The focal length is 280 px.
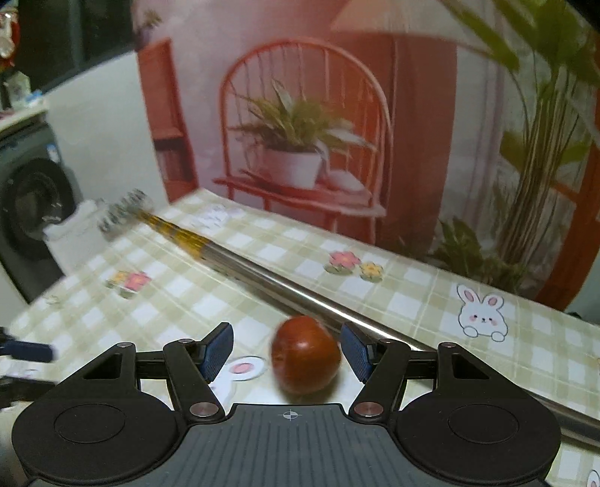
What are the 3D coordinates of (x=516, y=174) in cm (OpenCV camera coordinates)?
(39.7, -15.3, 35.0)

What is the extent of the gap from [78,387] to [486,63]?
0.555m

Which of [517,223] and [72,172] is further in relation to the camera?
[72,172]

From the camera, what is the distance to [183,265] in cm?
39.6

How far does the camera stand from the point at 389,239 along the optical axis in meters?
0.592

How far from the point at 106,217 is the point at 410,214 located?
0.706m

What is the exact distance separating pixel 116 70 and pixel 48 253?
34.88 inches

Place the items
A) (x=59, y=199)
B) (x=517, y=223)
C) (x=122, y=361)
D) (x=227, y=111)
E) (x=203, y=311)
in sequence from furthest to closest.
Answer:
(x=59, y=199) → (x=227, y=111) → (x=517, y=223) → (x=203, y=311) → (x=122, y=361)

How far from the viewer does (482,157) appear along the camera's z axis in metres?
0.377

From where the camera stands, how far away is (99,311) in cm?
32.8

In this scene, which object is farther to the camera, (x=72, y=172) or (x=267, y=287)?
(x=72, y=172)

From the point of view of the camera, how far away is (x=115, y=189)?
122.7 cm

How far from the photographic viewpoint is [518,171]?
34.6 cm

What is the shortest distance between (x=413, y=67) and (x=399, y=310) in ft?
1.280

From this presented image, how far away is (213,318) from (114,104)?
1.277 meters

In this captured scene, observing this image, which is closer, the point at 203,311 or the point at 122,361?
the point at 122,361

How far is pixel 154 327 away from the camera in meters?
0.306

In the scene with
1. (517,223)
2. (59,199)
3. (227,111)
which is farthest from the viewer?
(59,199)

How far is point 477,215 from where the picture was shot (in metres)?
0.442

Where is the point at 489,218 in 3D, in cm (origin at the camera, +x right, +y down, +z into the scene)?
(38.0, -8.4, 42.9)

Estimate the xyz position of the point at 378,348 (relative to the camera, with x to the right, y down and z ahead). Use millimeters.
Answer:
(33, 32, 97)

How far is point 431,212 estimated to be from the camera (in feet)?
1.636

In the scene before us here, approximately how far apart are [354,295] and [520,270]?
405mm
